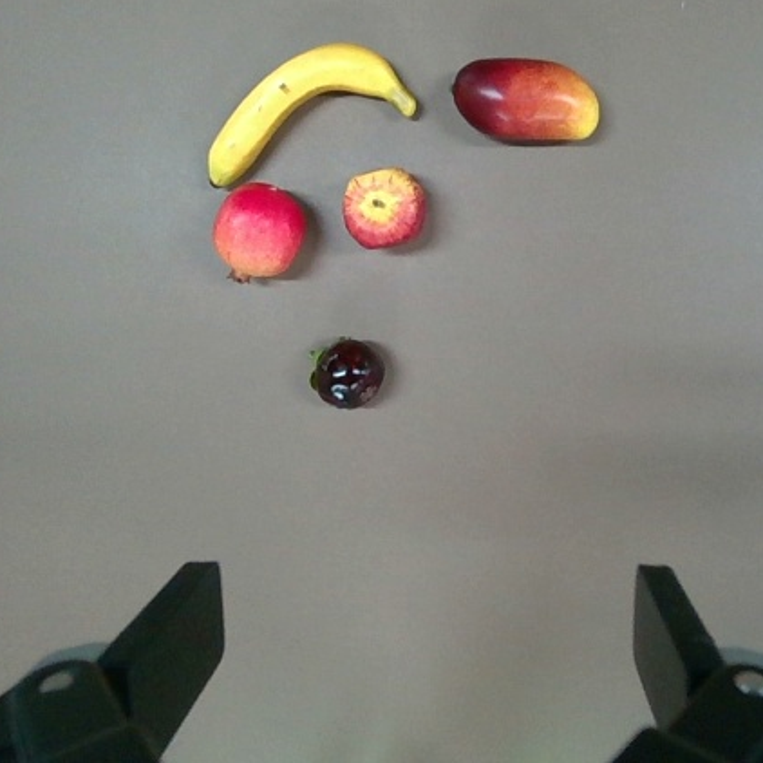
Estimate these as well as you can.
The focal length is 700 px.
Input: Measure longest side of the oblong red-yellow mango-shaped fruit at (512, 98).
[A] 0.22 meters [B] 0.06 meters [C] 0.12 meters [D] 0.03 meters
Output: C
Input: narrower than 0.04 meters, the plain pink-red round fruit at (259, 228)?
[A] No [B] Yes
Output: A
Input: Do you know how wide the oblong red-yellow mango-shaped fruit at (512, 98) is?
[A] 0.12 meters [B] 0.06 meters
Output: B
